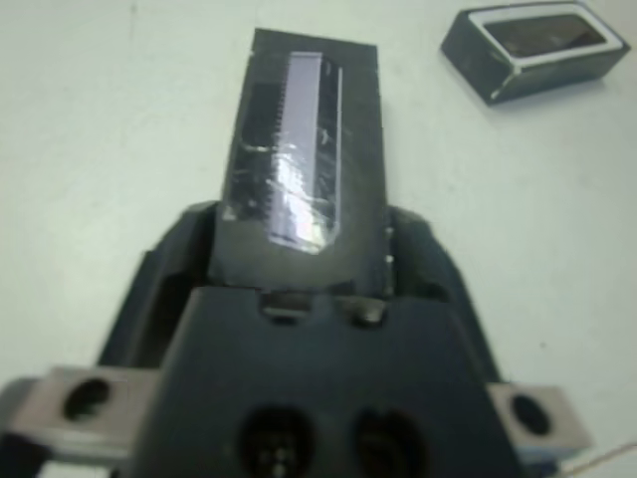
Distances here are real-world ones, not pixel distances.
The segment joining pixel (139,128) and pixel (493,195) has a length of 15.6 cm.
Pixel (162,123) has a depth from the camera of 12.5 cm.
The depth of pixel (139,128) is 12.3 cm.
From where the picture was taken, pixel (233,220) is about 8.7 cm away.
The vector from pixel (233,220) to pixel (162,123) has a length of 7.0 cm.
Pixel (115,297) sits 9.6 cm from the camera.
A straight line from pixel (407,142) to pixel (110,47) would be 14.8 cm long.
